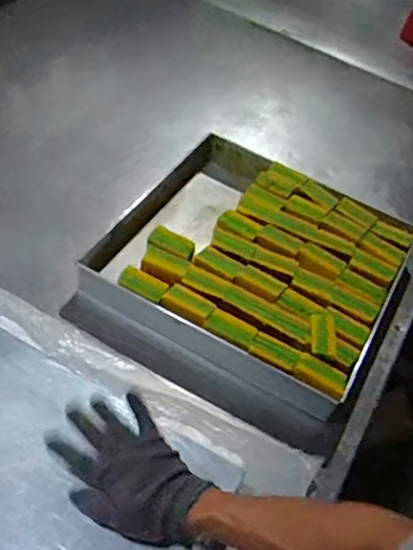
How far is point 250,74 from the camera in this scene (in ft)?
4.91

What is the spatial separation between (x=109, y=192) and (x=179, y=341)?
0.48 meters

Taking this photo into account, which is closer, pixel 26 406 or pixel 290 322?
pixel 26 406

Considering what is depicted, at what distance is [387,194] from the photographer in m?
1.25

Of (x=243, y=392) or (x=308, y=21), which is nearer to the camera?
(x=243, y=392)

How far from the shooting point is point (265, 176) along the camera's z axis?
1071 millimetres

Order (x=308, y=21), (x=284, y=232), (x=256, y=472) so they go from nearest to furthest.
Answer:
(x=256, y=472), (x=284, y=232), (x=308, y=21)

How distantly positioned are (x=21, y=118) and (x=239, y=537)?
1.10 metres

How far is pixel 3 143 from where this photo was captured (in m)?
1.34

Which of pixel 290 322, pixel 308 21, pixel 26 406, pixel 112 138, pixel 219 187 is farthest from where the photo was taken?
pixel 308 21

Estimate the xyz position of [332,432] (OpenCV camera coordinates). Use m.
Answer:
(0.185, 0.233, 0.828)

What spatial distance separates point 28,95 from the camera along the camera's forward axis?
132.8 centimetres

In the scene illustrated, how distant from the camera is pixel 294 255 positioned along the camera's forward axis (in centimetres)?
94.2

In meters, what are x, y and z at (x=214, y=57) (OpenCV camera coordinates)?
(0.019, -0.569, 1.539)

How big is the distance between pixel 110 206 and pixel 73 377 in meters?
0.51

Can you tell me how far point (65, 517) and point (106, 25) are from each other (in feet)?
4.06

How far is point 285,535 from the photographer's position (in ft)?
1.68

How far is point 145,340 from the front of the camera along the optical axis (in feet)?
2.86

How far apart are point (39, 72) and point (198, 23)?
1.652 feet

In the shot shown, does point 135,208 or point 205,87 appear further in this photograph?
point 205,87

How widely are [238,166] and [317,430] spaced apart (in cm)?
55.1

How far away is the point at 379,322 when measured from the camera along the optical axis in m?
0.85

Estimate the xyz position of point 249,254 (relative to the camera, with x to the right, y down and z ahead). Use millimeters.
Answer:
(70, -32, 921)
